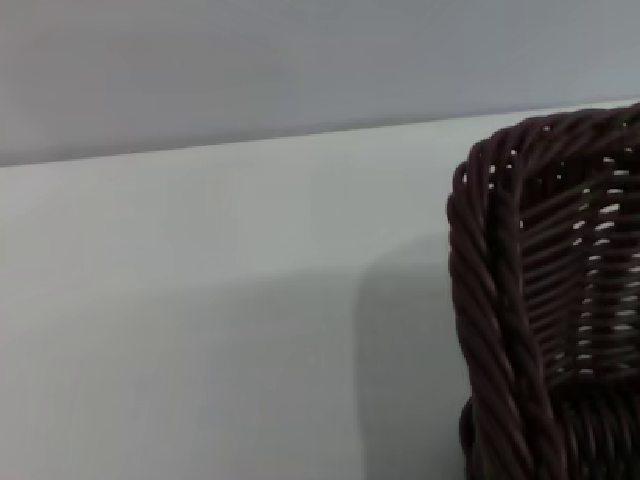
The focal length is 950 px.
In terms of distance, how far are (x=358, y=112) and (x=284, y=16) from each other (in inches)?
2.99

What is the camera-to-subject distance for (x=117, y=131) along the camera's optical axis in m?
0.455

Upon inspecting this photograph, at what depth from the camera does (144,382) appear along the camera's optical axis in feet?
1.240

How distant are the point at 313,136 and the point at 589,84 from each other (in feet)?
0.482

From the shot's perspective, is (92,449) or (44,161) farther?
(44,161)

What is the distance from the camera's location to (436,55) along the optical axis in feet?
1.523

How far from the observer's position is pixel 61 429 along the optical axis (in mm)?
361

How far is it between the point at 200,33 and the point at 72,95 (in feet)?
0.217

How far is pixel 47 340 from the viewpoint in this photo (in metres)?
0.390

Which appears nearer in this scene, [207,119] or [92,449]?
[92,449]

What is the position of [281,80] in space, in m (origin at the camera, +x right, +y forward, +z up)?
(-0.019, 0.454, 0.077)

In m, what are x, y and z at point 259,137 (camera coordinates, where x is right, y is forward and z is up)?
(-0.031, 0.480, 0.052)

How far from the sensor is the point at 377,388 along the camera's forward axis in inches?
15.02

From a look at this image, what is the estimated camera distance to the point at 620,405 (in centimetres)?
35.6

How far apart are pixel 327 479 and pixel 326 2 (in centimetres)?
20.8

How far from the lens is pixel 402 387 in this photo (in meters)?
0.382

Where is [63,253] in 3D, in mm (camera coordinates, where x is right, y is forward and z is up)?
(-115, 423, -6)

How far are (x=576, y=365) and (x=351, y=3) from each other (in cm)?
18.6

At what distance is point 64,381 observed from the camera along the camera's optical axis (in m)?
0.377

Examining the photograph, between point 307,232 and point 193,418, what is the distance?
111 millimetres
